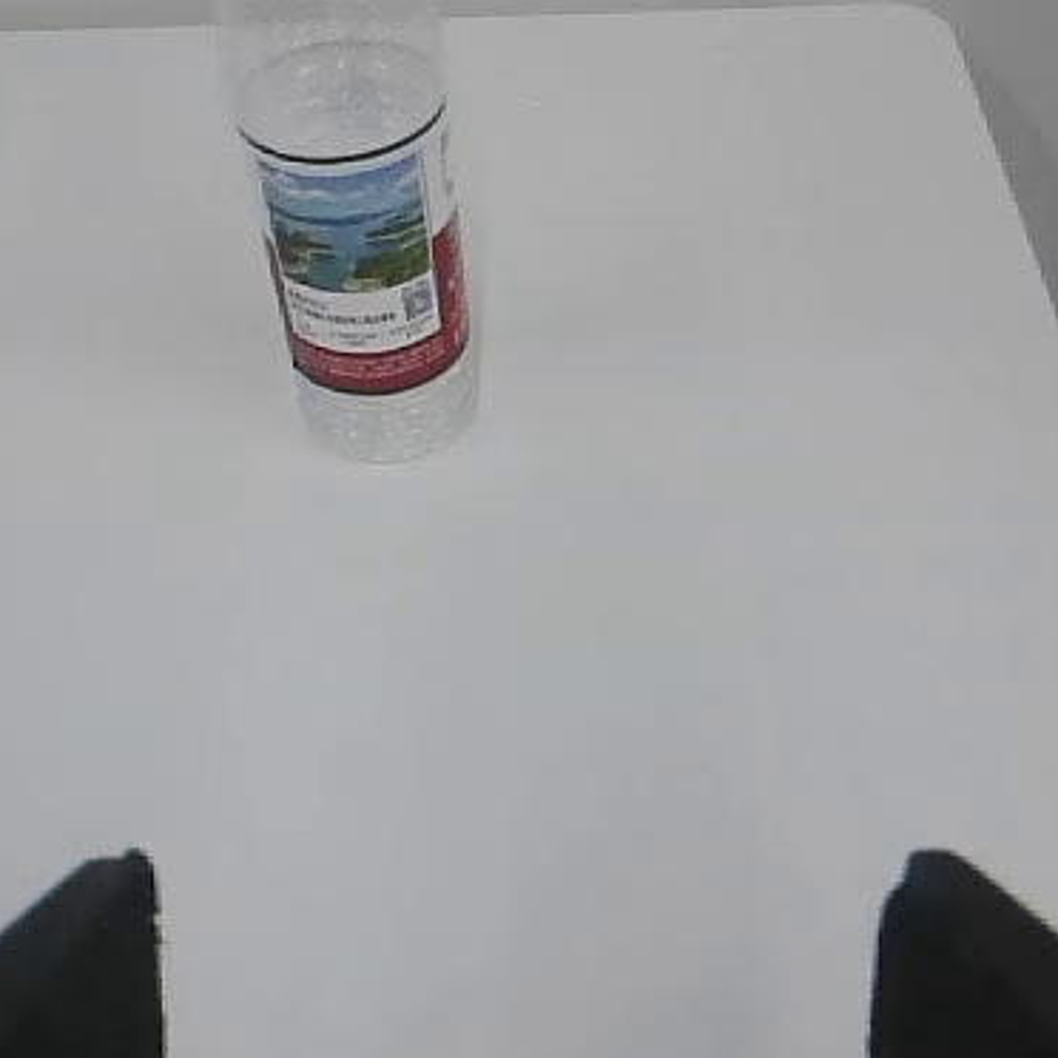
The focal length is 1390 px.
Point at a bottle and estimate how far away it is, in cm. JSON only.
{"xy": [331, 61], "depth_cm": 38.5}
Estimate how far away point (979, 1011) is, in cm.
9.6
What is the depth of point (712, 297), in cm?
54.8
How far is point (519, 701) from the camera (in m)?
0.430
